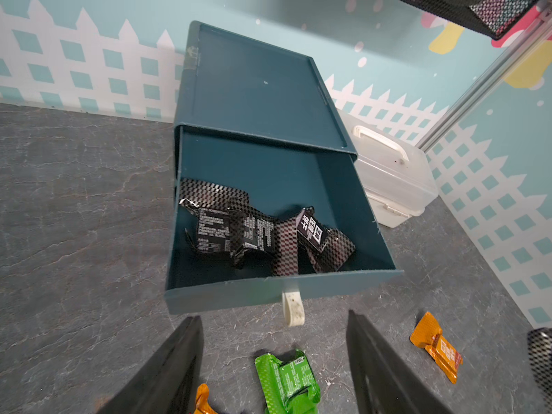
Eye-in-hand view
How far vertically does the green packet at pixel column 285, row 380 sit from the gripper's forward line, in the gripper's own frame in m?
down: 0.234

Question for the scene: gripper goes 0.04 meters ahead in its facing direction — is the green packet at pixel column 285, row 380 still beyond it? Return a boolean.
True

In which lateral direction, left or right, does the green packet at pixel column 285, row 380 sit relative to the gripper?
right

